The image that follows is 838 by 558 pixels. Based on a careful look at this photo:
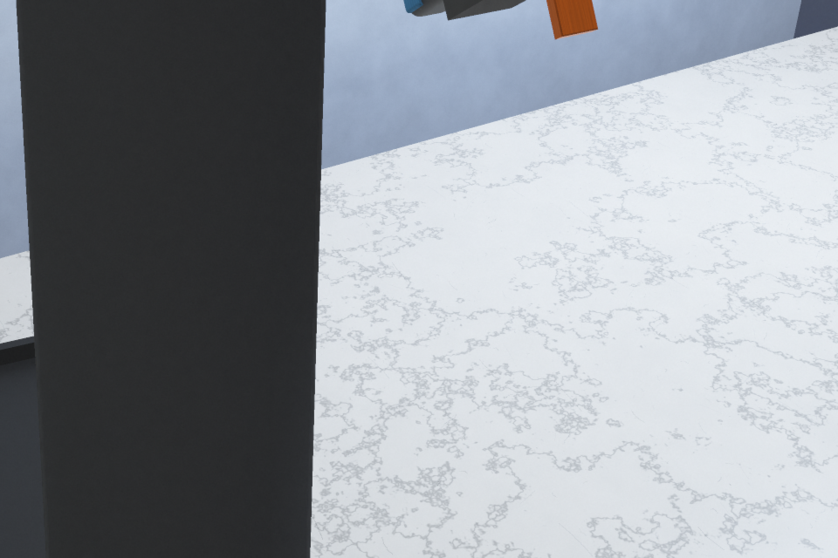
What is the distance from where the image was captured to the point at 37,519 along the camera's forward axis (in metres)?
0.534

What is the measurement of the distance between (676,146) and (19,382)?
644 mm

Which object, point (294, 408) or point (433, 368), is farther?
point (433, 368)

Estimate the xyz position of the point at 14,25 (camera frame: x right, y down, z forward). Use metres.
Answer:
(-0.354, -0.222, 0.875)

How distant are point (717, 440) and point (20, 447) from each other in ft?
1.353

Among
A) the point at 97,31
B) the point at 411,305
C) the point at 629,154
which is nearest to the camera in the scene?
the point at 97,31

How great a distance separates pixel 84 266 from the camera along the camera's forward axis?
0.588 ft

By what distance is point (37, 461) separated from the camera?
572mm

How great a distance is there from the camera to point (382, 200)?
872mm

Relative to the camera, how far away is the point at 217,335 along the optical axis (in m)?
0.184

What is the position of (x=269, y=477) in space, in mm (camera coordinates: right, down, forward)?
(-30, 40, 199)

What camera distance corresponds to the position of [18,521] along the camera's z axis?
532 millimetres

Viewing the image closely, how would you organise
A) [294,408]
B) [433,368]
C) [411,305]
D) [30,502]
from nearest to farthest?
[294,408]
[30,502]
[433,368]
[411,305]

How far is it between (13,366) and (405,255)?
0.298 m

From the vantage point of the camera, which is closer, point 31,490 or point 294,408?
point 294,408

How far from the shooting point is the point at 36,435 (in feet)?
1.942

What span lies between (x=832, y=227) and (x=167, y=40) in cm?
77.8

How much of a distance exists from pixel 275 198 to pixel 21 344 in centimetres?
52.4

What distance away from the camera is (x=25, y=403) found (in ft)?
2.027

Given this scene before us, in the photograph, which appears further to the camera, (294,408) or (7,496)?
(7,496)

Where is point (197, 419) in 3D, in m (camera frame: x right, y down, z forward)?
(-0.041, 0.026, 0.187)

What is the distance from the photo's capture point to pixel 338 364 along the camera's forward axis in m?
0.664

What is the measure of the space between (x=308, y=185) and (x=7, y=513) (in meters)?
0.422
